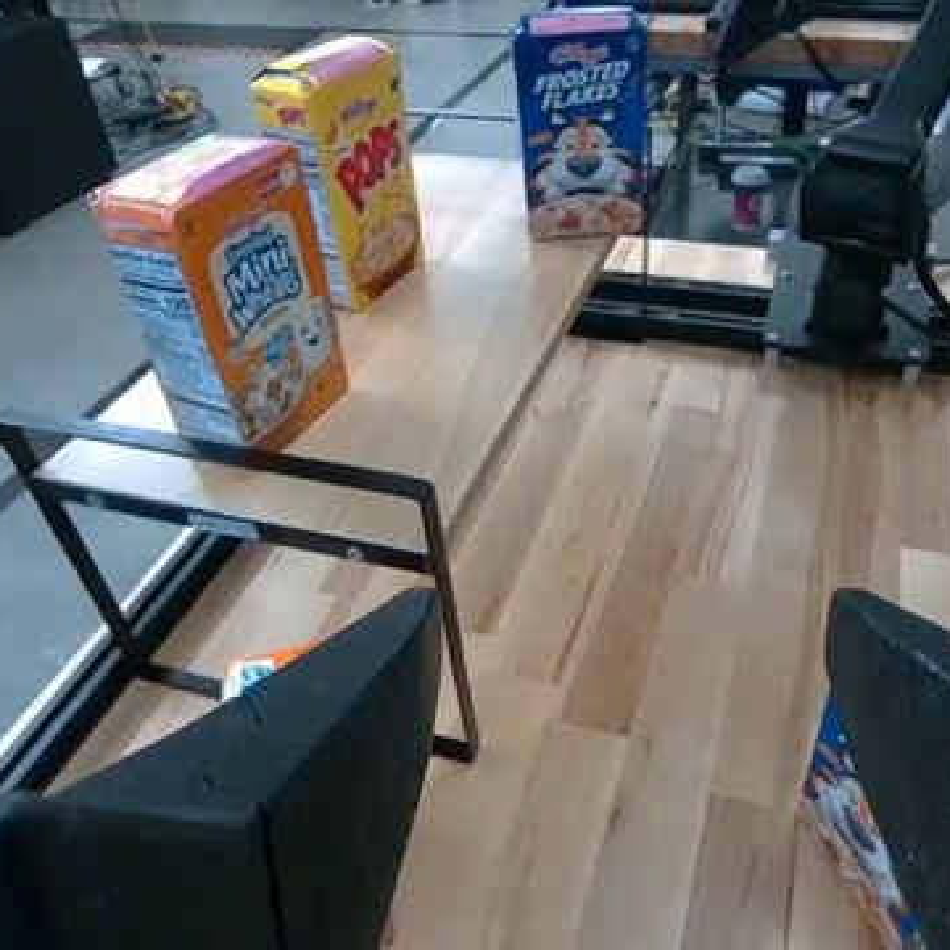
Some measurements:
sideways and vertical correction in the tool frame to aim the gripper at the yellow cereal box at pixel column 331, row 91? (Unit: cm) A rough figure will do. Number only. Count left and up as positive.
[13, 9]
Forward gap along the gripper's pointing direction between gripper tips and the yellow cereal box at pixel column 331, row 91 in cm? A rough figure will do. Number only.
36
